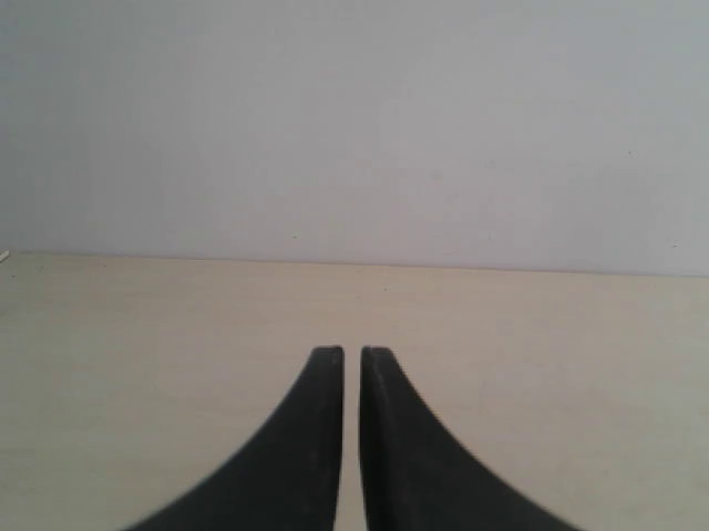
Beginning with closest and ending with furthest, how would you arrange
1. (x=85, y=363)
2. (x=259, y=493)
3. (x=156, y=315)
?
(x=259, y=493) < (x=85, y=363) < (x=156, y=315)

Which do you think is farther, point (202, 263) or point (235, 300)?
point (202, 263)

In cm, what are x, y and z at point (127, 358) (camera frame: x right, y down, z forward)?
(-20.4, 10.7, 49.9)

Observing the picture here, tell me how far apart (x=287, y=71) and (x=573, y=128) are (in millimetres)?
342

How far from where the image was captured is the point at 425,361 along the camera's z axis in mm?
519

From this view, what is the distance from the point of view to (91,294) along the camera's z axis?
0.606m

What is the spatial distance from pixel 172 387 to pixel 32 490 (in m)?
0.125

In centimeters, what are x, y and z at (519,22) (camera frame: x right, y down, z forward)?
(18.1, -23.8, 59.8)

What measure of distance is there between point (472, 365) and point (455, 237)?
231 mm

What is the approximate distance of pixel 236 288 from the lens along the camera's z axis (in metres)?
0.637

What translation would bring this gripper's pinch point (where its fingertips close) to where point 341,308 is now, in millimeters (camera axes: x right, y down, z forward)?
(-14, 43, 486)

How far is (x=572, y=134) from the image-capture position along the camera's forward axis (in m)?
0.654

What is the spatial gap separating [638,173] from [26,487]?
695 mm

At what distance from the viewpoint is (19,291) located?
0.605 m

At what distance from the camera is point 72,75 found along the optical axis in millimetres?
612

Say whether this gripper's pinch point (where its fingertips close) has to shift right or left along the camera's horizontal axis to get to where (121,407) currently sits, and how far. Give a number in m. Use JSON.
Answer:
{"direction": "left", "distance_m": 0.186}

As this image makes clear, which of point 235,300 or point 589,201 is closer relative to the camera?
point 235,300

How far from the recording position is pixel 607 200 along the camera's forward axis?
2.276 ft

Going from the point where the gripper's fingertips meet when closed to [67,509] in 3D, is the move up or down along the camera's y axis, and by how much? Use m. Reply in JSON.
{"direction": "down", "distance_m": 0.139}

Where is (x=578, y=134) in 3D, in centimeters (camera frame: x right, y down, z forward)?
(27.0, -12.7, 65.4)

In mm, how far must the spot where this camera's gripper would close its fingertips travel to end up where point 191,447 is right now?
330

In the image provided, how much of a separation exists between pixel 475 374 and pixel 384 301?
15.3 centimetres

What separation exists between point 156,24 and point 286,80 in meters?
0.147

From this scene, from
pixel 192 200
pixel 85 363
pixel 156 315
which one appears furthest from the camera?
pixel 192 200

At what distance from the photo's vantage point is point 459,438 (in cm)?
42.5

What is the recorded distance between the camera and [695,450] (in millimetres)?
427

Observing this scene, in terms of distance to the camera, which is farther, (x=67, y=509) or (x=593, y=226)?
(x=593, y=226)
